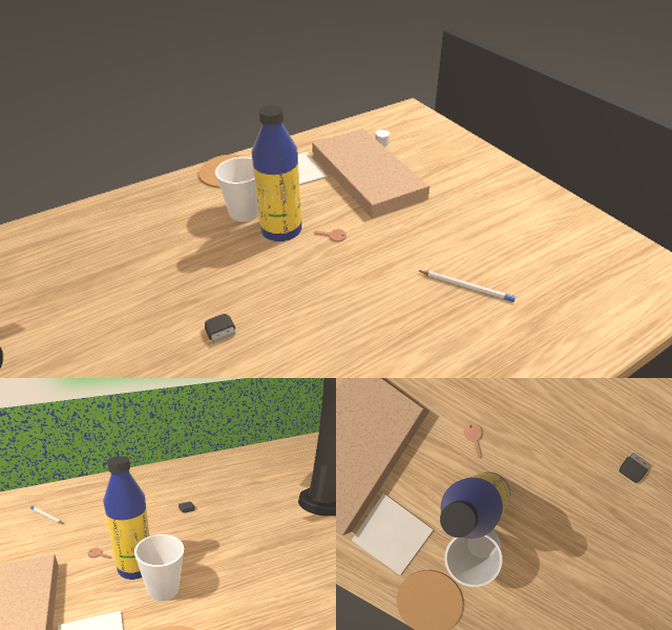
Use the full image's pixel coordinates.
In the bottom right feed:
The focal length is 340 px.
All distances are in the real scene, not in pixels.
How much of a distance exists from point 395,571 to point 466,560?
0.114 m

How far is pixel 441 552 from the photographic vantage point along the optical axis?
19.57 inches

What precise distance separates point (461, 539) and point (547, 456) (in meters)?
0.162

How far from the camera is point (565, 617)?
19.48 inches

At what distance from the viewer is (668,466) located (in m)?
0.452

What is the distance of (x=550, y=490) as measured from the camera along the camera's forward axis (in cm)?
47.0

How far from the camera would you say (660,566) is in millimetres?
472

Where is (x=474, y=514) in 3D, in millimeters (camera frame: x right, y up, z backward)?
(-25, -9, -286)

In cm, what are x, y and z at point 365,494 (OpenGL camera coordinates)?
(-18.5, 1.2, -46.6)

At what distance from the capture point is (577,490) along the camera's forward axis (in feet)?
1.532

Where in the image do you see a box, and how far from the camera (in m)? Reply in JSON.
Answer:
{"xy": [354, 448], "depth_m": 0.458}

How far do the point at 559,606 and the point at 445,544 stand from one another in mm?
188

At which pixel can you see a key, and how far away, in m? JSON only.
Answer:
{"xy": [473, 435], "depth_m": 0.465}

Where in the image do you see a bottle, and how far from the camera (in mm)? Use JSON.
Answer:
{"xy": [480, 498], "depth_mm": 319}

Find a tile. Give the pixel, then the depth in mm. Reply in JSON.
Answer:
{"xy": [392, 534], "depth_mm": 496}

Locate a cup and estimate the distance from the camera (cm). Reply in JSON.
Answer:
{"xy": [474, 560], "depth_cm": 47.9}

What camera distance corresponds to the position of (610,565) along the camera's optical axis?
0.478 meters

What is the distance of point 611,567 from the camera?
47.8 centimetres

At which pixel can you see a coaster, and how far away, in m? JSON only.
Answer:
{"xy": [429, 601], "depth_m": 0.505}
